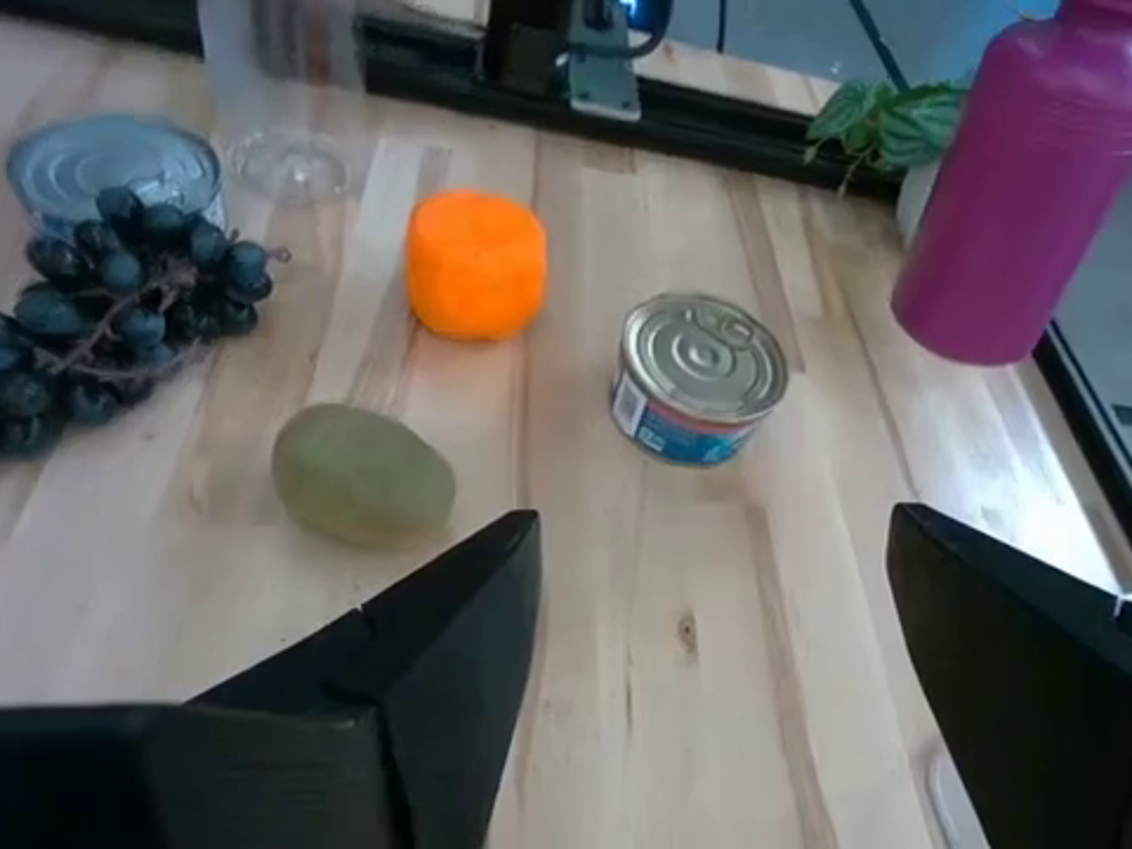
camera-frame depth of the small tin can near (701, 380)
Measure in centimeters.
37.0 centimeters.
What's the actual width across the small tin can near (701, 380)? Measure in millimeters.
That'd be about 80 millimeters.
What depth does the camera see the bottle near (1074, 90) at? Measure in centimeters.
Its depth is about 27.5 centimeters.
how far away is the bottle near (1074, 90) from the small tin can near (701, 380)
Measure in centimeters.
Approximately 19.0 centimeters.
